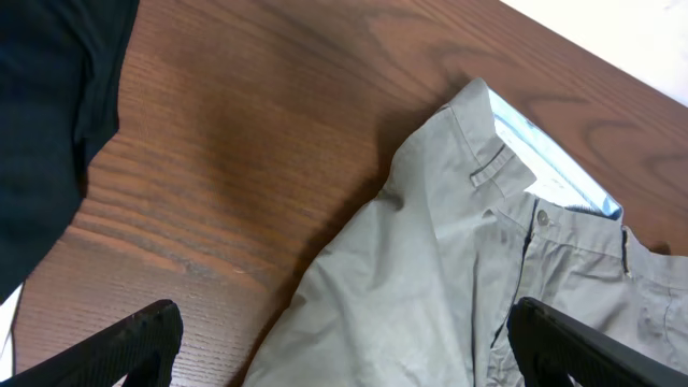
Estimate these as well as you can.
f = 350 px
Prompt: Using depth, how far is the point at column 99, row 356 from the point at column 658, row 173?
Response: 0.570m

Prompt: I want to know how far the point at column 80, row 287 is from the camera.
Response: 0.225m

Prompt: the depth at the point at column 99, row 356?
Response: 0.064m

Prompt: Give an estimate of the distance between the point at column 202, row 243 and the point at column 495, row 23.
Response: 0.366m

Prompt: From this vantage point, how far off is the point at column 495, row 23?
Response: 0.375m

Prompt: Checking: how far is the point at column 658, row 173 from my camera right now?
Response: 0.430m

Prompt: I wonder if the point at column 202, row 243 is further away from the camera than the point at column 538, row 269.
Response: no

